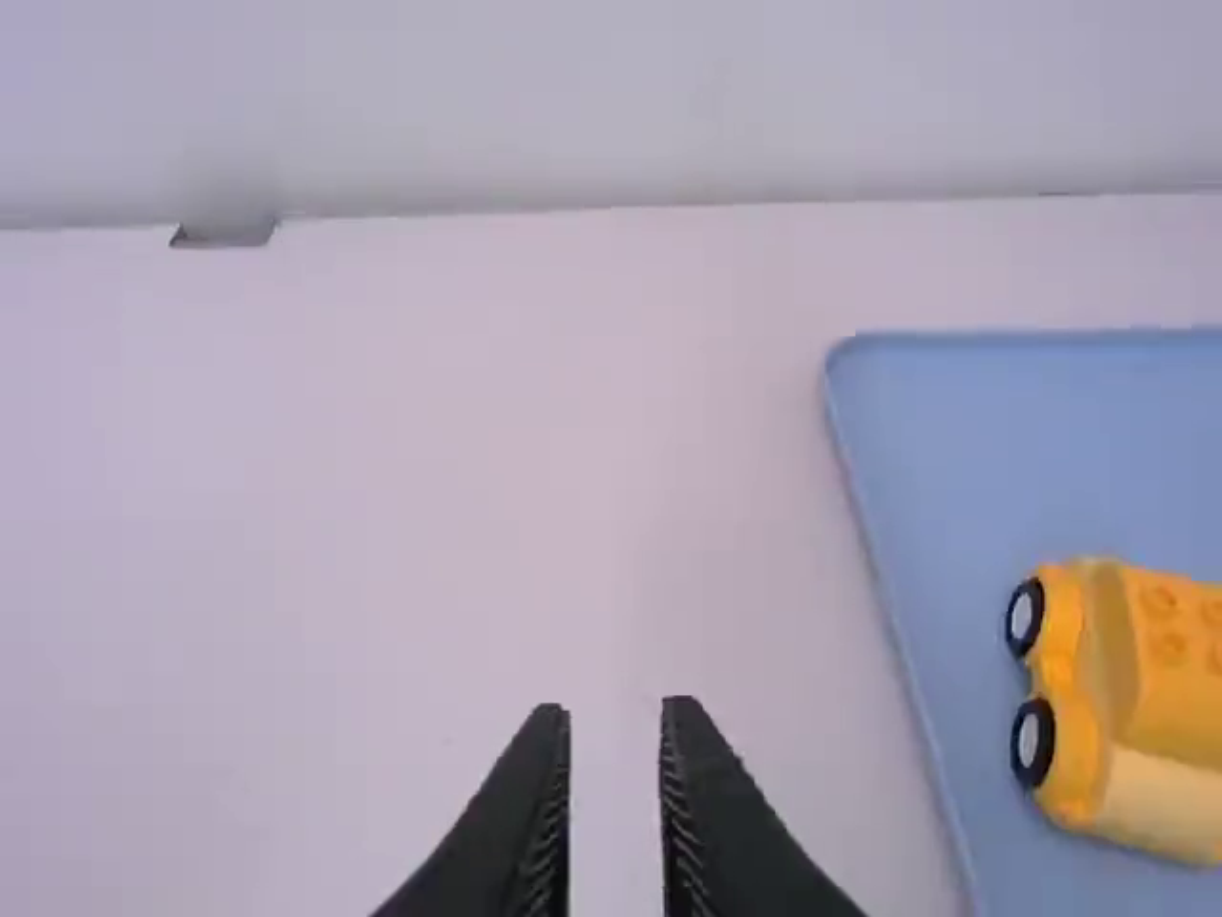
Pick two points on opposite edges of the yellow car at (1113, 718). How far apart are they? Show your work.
Actual size ≈ 8.8 cm
Edge pixels: (1113, 560), (1113, 839)
Size in pixels = 839 - 560 = 279 px
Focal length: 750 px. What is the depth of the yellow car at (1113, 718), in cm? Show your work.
Depth = focal length · actual size / size in pixels = 750 · 8.8 / 279 = 23.7 cm
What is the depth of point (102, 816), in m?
0.253
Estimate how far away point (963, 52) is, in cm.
46.3
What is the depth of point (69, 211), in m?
0.527
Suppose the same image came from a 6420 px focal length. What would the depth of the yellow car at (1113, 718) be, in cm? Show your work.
Depth = focal length · actual size / size in pixels = 6420 · 8.8 / 279 = 202.5 cm
